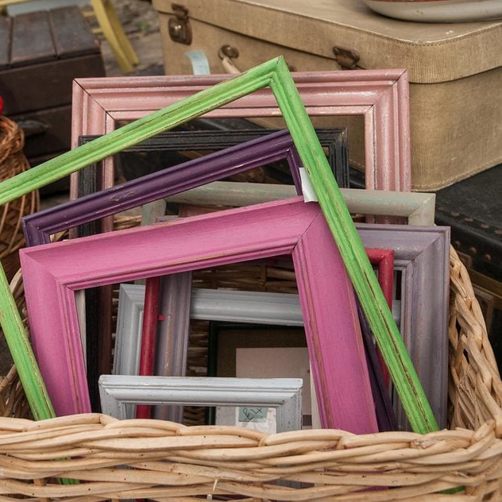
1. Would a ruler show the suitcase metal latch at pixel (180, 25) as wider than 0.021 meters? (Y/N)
Y
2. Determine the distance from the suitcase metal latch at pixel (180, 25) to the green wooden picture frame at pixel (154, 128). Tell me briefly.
I get 0.682 meters.
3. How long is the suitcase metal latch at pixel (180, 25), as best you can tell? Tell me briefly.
Approximately 0.063 meters.
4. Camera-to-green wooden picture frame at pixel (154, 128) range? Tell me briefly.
Around 0.859 meters.
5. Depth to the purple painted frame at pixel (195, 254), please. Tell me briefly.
It's 0.880 meters away.
